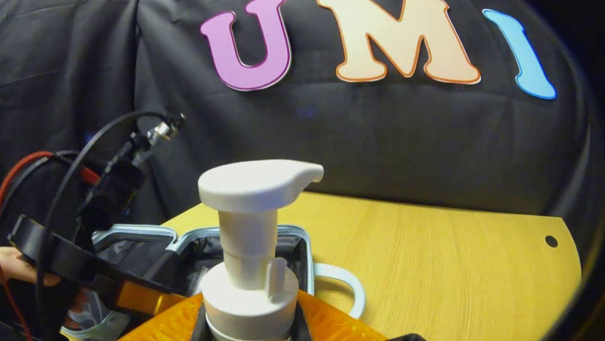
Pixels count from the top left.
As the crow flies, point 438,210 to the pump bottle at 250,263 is 640 millimetres.
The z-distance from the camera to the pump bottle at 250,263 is 84 millimetres.
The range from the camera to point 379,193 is 642 millimetres.
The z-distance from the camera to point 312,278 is 287 millimetres.
